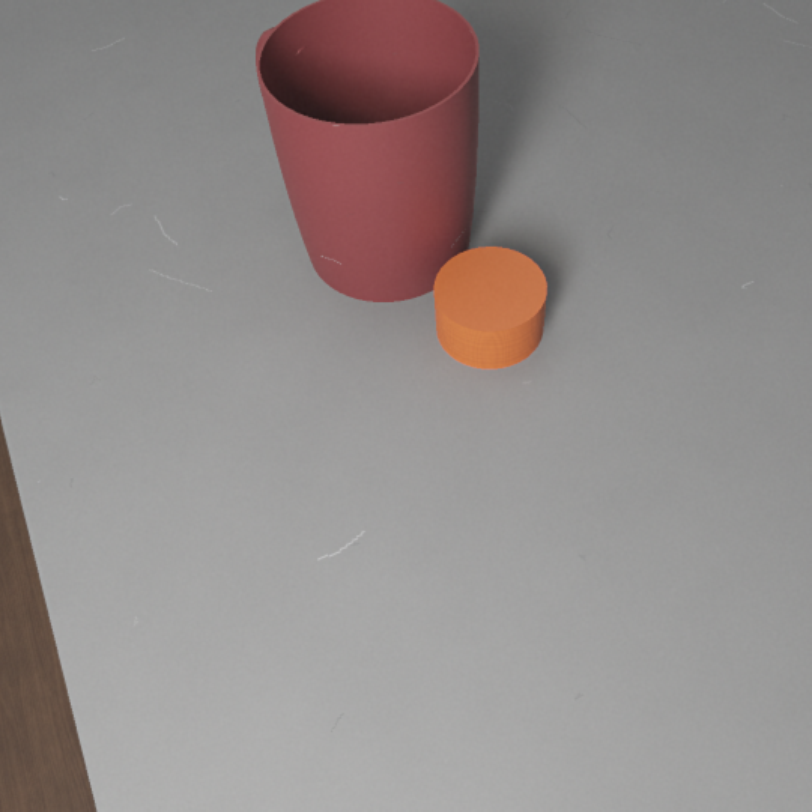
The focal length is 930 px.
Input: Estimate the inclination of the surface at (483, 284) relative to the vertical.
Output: 90°
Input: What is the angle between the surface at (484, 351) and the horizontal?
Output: 90°
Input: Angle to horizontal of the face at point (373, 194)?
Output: 89°
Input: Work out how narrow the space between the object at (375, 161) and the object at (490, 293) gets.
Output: 0.3 inches
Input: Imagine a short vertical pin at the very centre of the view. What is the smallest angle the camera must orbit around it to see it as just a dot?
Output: 35°
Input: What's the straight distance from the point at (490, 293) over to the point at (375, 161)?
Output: 2.9 inches
